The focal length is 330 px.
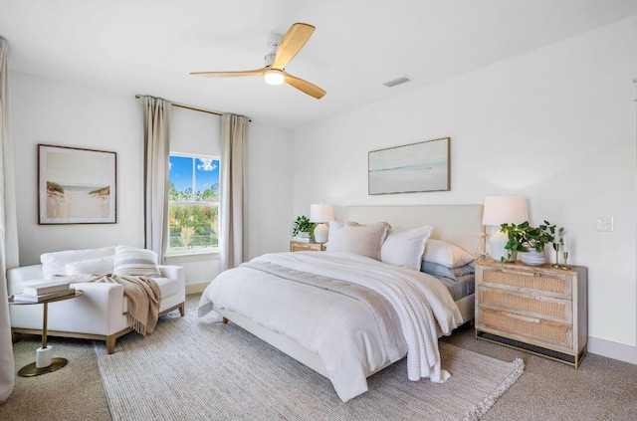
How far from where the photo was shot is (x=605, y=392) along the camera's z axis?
2137mm

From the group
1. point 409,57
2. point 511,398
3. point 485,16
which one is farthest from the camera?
point 409,57

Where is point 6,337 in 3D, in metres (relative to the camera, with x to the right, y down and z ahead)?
(-1.87, 0.76, 1.95)

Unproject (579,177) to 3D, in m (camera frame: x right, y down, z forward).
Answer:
(2.25, -0.28, 2.81)

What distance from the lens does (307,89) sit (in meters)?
3.14

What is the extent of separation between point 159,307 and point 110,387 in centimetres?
107

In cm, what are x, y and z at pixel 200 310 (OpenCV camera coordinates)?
(-124, 104, 343)

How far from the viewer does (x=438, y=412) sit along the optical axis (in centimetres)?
191

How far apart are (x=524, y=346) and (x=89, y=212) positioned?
484cm

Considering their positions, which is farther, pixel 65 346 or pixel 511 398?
pixel 65 346

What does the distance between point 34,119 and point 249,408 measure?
12.8 ft

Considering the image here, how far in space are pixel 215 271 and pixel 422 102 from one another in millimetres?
3808

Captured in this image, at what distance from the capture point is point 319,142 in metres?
5.45

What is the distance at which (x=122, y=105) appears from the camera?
421 centimetres

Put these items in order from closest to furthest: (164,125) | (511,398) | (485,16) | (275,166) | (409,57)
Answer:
(511,398) → (485,16) → (409,57) → (164,125) → (275,166)

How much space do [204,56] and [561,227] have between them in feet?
12.1

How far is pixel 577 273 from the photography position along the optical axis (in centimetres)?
250

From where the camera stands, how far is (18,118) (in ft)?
11.6

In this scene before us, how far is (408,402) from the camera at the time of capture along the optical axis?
202 centimetres

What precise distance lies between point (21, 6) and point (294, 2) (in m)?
2.03

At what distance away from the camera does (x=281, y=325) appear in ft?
7.77

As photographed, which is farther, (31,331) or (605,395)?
(31,331)

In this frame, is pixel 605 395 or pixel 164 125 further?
pixel 164 125
